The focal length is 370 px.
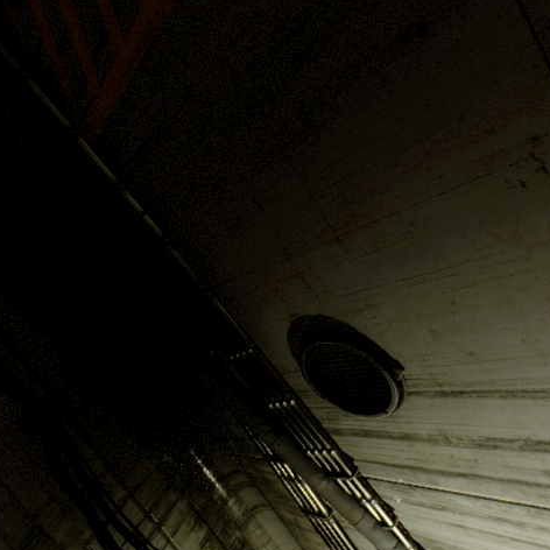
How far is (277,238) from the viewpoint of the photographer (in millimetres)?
2625

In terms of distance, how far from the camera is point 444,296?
86.8 inches

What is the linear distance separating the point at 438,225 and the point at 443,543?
3.12m

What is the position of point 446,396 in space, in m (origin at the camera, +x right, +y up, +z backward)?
(1.12, -0.80, -2.59)

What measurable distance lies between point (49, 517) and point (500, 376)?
4.56 m

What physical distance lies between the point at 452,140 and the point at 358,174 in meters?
0.48

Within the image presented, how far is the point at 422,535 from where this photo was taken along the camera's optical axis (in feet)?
11.9

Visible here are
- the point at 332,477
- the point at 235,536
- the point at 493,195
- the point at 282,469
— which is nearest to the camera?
the point at 493,195

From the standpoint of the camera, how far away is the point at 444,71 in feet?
5.36

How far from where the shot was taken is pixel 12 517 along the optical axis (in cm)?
370

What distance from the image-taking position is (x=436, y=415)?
8.95 ft

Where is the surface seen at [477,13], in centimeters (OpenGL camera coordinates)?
(77, 101, -148)

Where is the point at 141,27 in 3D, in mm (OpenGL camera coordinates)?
(-857, 1584, -2281)

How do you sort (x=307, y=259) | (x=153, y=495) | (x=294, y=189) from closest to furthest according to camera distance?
1. (x=294, y=189)
2. (x=307, y=259)
3. (x=153, y=495)

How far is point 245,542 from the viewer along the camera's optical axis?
17.7ft

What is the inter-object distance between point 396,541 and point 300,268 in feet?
9.29

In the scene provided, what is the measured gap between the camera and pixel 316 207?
2327 millimetres

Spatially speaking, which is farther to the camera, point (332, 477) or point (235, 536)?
point (235, 536)

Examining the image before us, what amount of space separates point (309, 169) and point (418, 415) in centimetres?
194

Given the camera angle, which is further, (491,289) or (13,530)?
(13,530)

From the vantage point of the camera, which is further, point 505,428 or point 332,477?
point 332,477

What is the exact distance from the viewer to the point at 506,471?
2662mm

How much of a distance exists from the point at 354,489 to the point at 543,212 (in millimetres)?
2974
